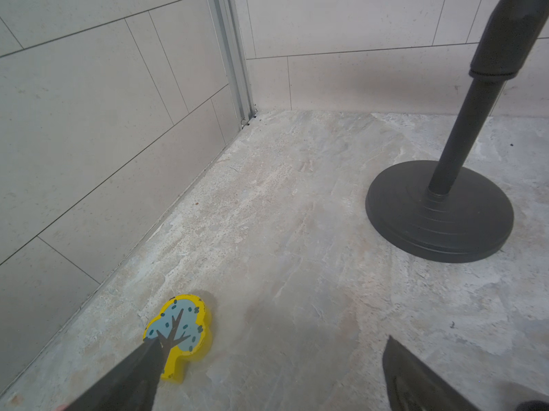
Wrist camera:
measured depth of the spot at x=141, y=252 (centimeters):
24.0
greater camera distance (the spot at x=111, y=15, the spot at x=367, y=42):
spot at x=367, y=42
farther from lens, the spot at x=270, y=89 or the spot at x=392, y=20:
spot at x=270, y=89
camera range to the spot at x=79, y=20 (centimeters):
21.2
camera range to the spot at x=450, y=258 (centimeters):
17.8
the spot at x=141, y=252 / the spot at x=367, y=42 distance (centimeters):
41.4
